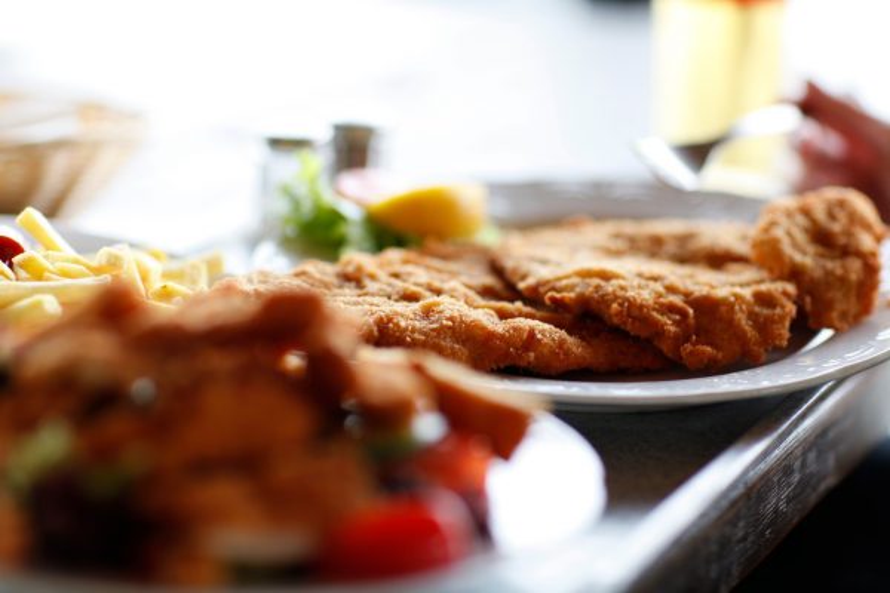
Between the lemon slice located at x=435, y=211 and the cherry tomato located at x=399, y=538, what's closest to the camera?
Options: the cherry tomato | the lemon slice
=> the cherry tomato
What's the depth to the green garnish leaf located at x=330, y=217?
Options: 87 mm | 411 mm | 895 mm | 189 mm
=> 895 mm
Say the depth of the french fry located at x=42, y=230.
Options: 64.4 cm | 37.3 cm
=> 64.4 cm
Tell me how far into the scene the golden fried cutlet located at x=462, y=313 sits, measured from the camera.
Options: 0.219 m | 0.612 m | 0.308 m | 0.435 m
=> 0.612 m
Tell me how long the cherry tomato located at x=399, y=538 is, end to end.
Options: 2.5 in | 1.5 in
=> 1.5 in
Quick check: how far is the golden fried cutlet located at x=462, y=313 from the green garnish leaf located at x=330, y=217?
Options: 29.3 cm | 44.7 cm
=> 29.3 cm
